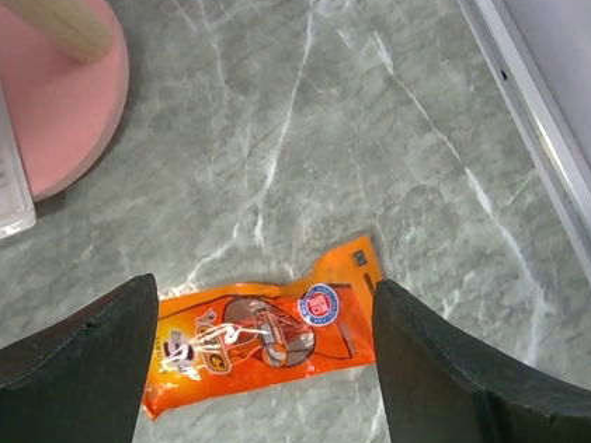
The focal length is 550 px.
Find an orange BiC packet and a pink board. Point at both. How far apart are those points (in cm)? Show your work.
Orange BiC packet: pixel (233, 338), depth ≈ 34.0 cm
Pink board: pixel (65, 103), depth ≈ 36.5 cm
Difference in the image plane ≈ 18.9 cm
Depth difference = 36.5 - 34.0 = 2.5 cm
Distance = √(difference in the image plane² + depth difference²) = √(18.9² + 2.5²) = 19.1 cm
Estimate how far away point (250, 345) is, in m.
0.340
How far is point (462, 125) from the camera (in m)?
0.355
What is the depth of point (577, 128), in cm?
36.0
